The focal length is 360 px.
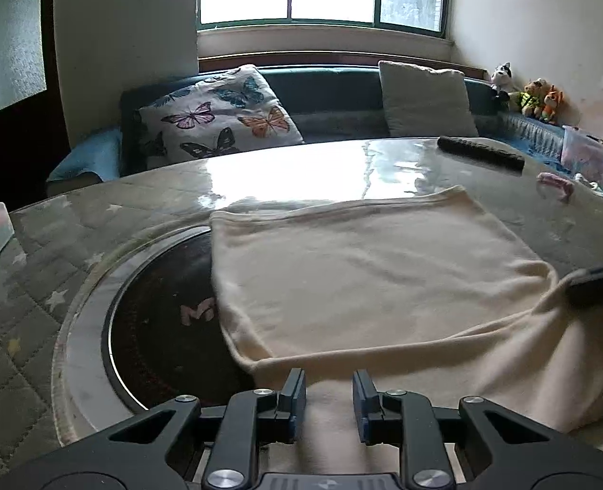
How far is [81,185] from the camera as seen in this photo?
1040mm

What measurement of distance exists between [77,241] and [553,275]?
48.8cm

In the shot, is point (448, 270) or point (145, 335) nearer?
point (145, 335)

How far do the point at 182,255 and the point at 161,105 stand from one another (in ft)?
4.568

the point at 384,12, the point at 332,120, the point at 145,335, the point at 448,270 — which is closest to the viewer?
the point at 145,335

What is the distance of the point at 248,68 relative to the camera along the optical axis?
1.585 meters

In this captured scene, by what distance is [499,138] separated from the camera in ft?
6.487

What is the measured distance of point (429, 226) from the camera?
1.132 feet

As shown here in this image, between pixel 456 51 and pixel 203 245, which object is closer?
pixel 203 245

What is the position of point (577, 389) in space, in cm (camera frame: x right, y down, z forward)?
(16.2, 8.0, 14.8)

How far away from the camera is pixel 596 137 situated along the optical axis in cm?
148.1

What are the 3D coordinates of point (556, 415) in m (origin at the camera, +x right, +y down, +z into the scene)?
(0.141, 0.090, 0.142)

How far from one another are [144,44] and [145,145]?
2.072 ft

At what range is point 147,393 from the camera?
195mm

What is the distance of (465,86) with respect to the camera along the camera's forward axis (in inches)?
74.47

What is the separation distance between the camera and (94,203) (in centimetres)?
43.5

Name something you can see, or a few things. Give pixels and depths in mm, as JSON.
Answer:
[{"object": "dark remote", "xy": [479, 152], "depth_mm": 571}, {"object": "dark inset plate", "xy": [161, 319], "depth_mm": 251}, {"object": "round table", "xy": [308, 171], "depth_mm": 478}, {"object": "cream garment", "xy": [365, 271], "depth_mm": 286}, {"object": "butterfly cushion", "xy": [218, 114], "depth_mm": 1453}]

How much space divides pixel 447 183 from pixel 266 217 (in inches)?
10.25
